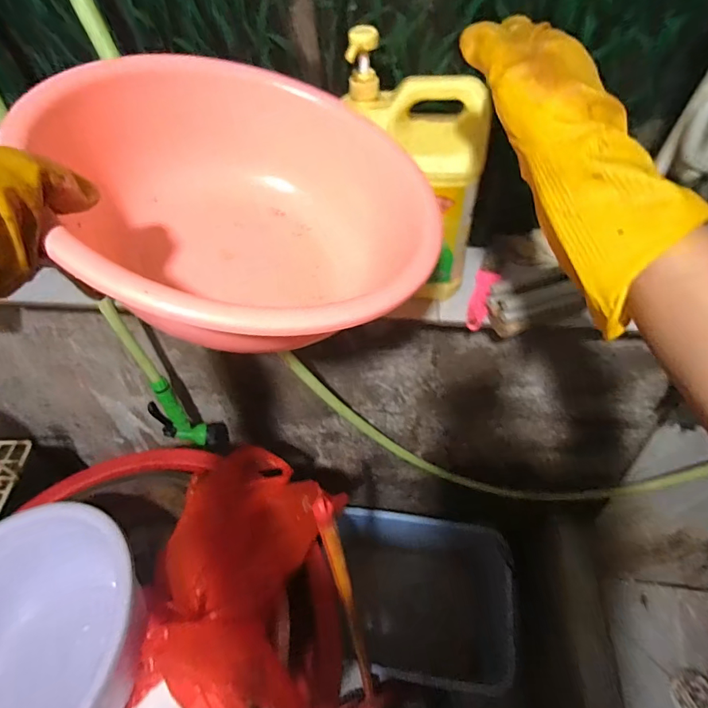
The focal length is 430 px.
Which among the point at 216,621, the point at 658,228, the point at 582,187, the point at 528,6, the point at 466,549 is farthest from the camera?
the point at 466,549

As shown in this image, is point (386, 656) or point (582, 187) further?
point (386, 656)

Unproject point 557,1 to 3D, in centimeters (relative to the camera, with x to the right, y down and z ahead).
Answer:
(21.9, -37.9, 48.5)

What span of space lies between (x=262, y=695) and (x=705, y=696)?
1.405 m

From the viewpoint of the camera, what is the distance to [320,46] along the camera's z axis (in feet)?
1.785

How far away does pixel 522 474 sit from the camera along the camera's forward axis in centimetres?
106.1

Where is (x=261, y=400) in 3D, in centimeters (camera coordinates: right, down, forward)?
(-22.8, 11.7, 103.4)

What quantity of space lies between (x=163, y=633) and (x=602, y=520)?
107.0cm

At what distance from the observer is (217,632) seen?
1.823 feet

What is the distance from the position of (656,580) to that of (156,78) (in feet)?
5.754

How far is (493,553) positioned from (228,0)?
1.318 m

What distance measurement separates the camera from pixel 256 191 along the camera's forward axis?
52.7 centimetres

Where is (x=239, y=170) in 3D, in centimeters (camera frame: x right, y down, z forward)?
(-13.7, -21.7, 51.3)

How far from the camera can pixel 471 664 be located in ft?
3.869

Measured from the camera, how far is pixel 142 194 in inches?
18.29

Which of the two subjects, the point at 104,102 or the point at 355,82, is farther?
the point at 355,82

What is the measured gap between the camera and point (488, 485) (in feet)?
3.603

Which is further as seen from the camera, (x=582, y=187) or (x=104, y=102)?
(x=104, y=102)

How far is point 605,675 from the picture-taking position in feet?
3.487

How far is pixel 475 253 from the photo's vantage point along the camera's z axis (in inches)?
28.70

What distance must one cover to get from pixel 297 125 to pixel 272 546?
22.71 inches

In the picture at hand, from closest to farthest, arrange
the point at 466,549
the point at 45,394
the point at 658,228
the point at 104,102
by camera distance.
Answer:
the point at 658,228, the point at 104,102, the point at 45,394, the point at 466,549

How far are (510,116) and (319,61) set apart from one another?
35.1 cm
